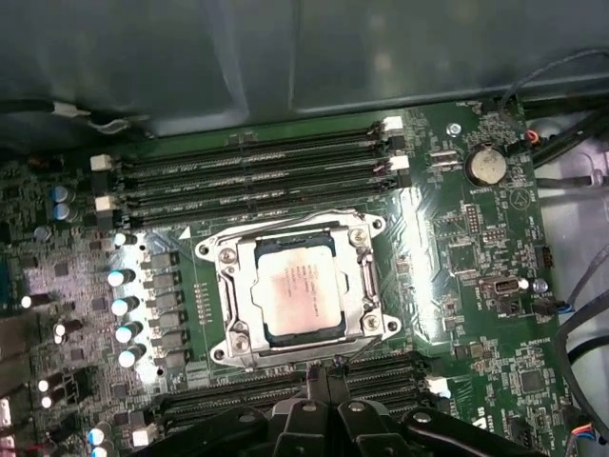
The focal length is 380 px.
In this image, the depth of the spot at 342,149 is roughly 0.205 m.
The spot at 571,275 lies at roughly 0.229 m from the camera.
Between the spot at 608,205 and the spot at 342,149, the distance is 0.173 m.
The range from the camera to the spot at 202,123 is 0.199 m.
